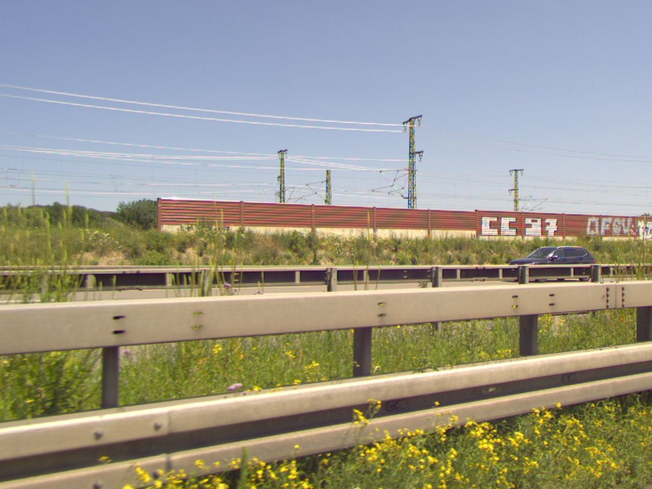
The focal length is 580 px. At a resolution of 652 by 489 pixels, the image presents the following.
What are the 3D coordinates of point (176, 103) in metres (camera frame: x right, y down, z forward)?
(-11.16, -10.22, 45.06)

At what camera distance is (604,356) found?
3.72 meters

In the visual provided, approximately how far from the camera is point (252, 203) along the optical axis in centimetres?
3788

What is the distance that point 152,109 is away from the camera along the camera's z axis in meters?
46.8

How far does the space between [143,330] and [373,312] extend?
1.18 meters

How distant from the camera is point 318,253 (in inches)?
1429

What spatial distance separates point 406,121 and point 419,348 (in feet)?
173

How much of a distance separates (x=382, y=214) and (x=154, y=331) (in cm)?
4052

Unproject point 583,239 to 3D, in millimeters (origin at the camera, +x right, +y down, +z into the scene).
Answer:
(22484, -463, 49175)

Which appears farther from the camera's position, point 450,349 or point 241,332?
point 450,349

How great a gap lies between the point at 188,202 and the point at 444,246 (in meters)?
17.9

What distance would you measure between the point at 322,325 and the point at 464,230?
44.8m

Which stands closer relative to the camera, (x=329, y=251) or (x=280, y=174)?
(x=329, y=251)

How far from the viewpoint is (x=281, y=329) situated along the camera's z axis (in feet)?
9.67

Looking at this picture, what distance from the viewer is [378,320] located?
3197 mm

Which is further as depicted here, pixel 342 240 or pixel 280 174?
pixel 280 174

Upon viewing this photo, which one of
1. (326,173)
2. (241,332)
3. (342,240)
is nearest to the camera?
(241,332)

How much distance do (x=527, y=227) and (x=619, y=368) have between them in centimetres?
4827

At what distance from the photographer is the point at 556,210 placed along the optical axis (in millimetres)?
50941

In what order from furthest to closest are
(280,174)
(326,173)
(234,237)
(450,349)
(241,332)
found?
(280,174) > (326,173) > (234,237) > (450,349) > (241,332)

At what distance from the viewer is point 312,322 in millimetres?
3001

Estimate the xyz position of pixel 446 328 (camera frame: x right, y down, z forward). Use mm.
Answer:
(991, 664, 4746)

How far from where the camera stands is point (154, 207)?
3513cm
